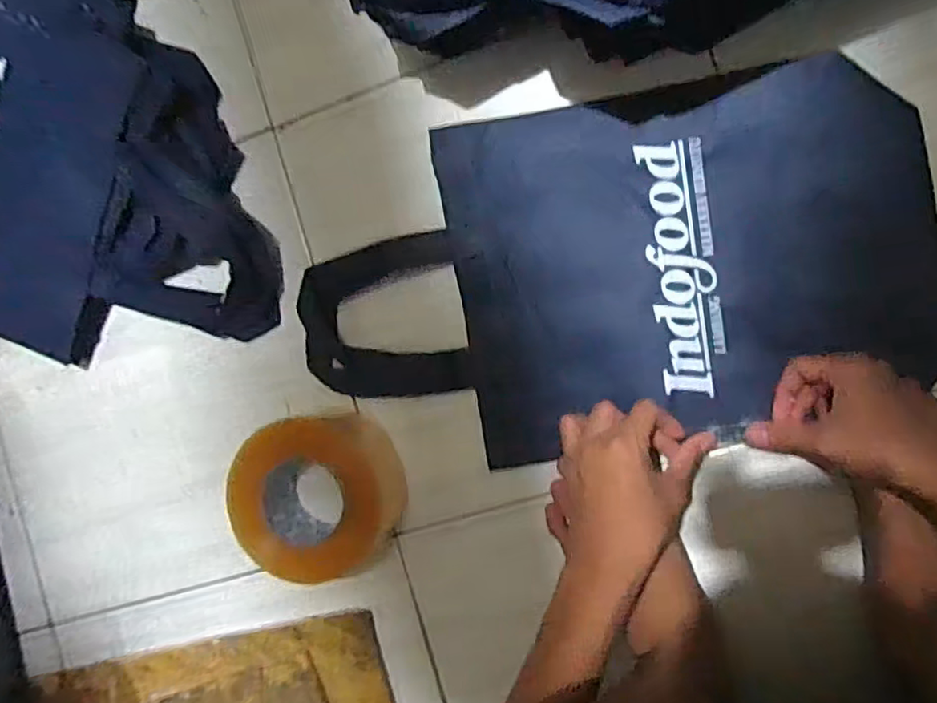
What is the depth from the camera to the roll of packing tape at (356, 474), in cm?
54.9
